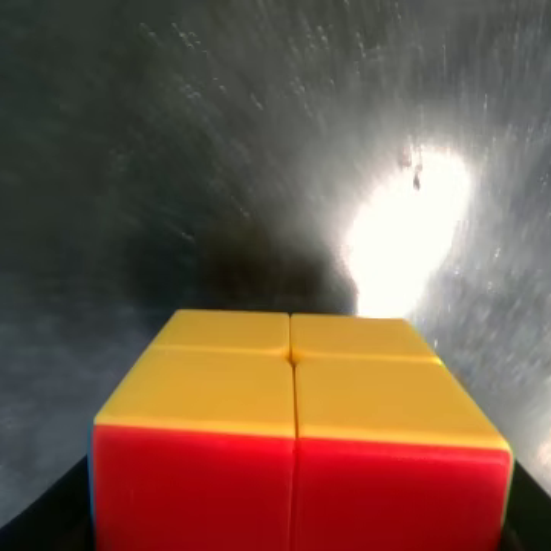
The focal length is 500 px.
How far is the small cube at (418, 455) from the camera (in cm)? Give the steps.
Real size ~ 2.7 cm
Endpoints: (297, 454), (511, 457)
Apparent size = sqrt((511 - 297)**2 + (457 - 454)**2) = 214 px
Depth = focal length * real size / apparent size = 500 * 2.7 / 214 = 6.3 cm
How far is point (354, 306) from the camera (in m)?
0.142
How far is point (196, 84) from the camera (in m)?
0.126
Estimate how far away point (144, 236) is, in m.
0.135
